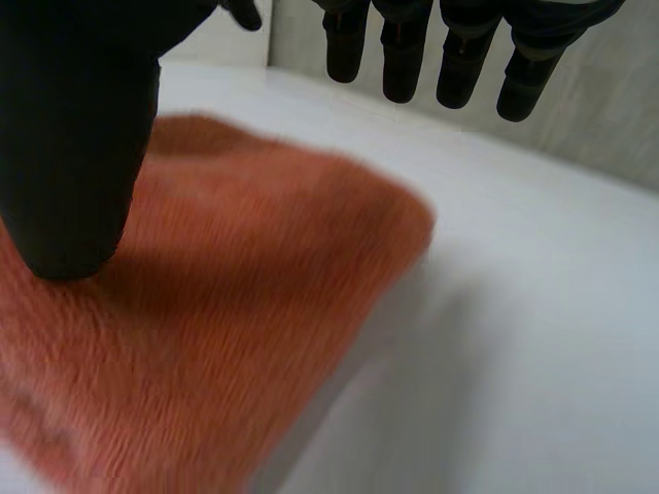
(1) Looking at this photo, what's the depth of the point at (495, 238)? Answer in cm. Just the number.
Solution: 29.8
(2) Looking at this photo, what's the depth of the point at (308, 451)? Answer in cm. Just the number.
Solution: 13.7
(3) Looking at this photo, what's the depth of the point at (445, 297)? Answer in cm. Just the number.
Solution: 22.4
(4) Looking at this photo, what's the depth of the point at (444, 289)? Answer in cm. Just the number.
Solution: 23.1
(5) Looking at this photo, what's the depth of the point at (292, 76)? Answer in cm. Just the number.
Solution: 79.0
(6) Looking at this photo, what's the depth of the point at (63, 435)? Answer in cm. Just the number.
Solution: 11.5
